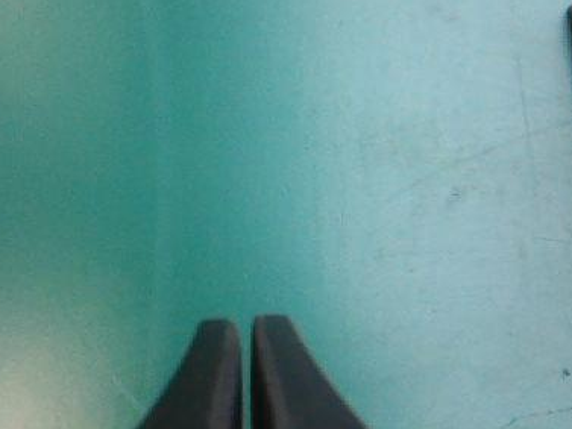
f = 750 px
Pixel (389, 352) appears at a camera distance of 12 inches.
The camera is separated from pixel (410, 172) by 12 inches.
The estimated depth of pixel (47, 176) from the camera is 12 inches.
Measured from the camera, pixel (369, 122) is 13 inches away.
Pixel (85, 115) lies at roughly 12 inches from the camera.
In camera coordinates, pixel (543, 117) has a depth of 13 inches.
